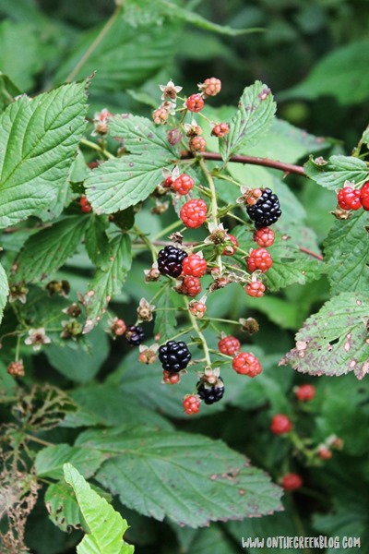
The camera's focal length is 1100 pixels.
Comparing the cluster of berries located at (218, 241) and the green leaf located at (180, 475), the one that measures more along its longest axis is the cluster of berries.
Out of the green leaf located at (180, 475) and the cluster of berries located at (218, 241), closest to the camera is the cluster of berries.
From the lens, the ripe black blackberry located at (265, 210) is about 0.410m away.
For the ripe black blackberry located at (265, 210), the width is 0.013m.
